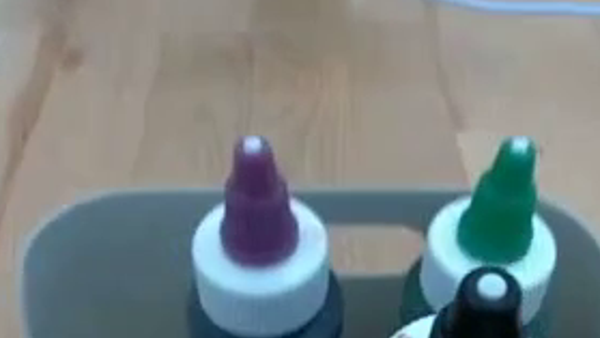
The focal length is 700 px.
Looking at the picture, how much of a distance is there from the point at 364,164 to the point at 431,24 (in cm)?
12.0

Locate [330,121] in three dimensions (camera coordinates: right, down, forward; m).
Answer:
(0.015, -0.021, 0.327)

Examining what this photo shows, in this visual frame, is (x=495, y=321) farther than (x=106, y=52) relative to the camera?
No

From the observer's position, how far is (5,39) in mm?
376

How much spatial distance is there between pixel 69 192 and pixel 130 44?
0.11 metres

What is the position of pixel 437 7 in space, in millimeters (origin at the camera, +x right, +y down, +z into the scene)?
(79, -90, 401)

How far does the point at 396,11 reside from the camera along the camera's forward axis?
1.306 feet

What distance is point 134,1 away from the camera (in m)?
0.40

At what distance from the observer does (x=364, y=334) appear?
186 mm

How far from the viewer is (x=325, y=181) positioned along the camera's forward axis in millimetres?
298

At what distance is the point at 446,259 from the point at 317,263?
26 millimetres

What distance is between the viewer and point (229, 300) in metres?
0.14

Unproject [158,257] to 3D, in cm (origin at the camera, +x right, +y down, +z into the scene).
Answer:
(-3.5, 2.3, 18.1)

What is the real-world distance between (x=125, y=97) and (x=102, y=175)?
5.2cm

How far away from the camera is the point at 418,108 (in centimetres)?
33.5

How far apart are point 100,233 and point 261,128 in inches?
6.17

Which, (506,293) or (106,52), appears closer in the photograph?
(506,293)

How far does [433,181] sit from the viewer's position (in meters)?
0.30

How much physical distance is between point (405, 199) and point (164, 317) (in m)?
0.07

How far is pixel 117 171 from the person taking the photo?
30.5cm
